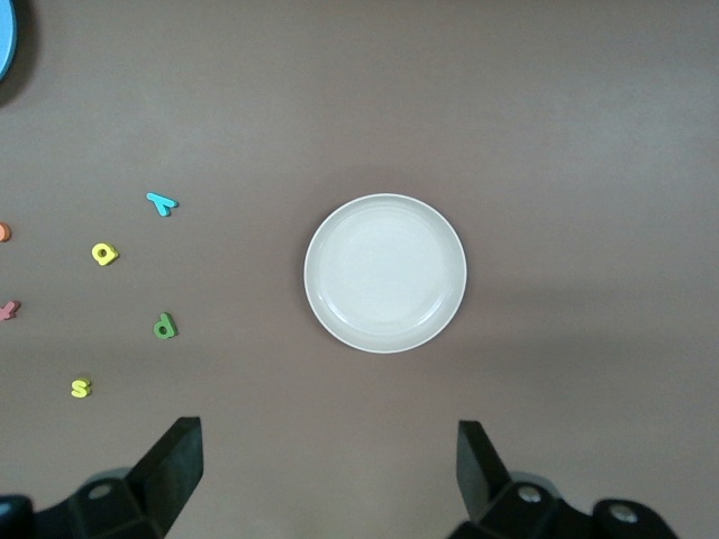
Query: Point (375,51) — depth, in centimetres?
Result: In this image, the depth of point (375,51) is roughly 50.8 centimetres.
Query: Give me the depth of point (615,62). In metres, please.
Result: Point (615,62) lies at roughly 0.512 metres from the camera.
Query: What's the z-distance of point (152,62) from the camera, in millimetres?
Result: The z-distance from the camera to point (152,62) is 509 millimetres.
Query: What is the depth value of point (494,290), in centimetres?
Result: From the viewpoint of this photo, point (494,290) is 56.0 centimetres away.
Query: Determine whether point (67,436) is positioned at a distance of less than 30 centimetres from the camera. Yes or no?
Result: No
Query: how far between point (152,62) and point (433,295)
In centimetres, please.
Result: Between point (152,62) and point (433,295), the distance is 44.0 centimetres.
